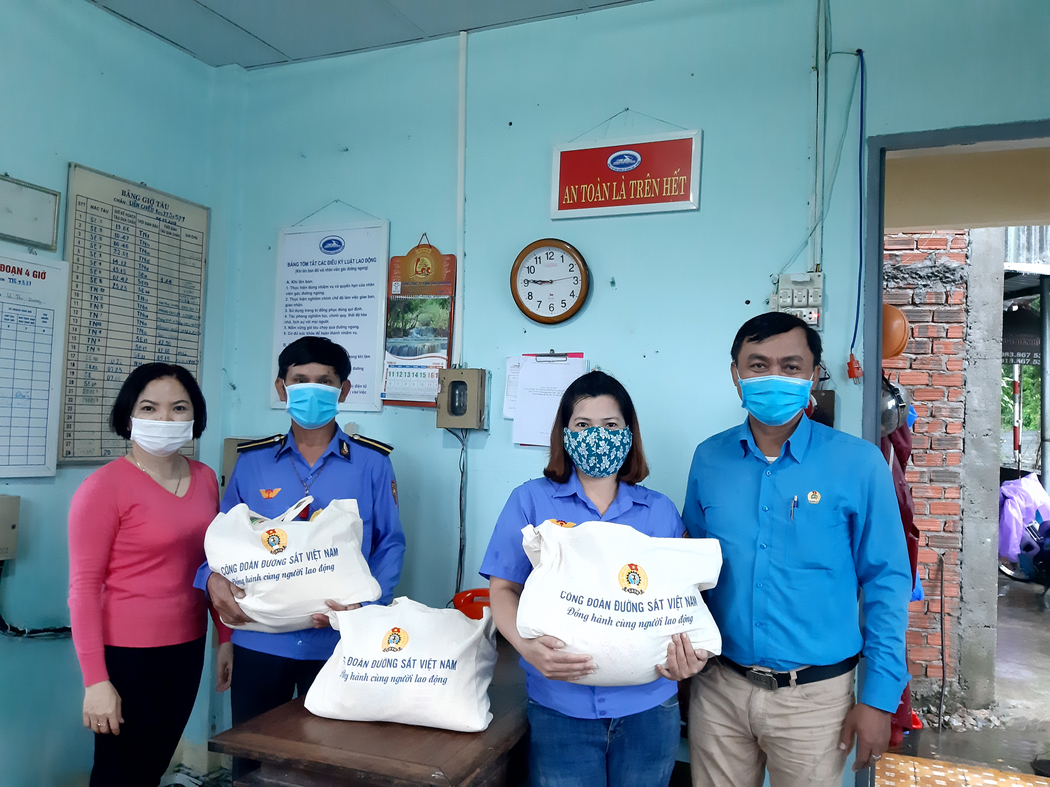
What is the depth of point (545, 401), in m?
2.710
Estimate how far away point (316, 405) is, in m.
1.967
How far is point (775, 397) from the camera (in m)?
1.570
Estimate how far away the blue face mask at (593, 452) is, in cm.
181.0
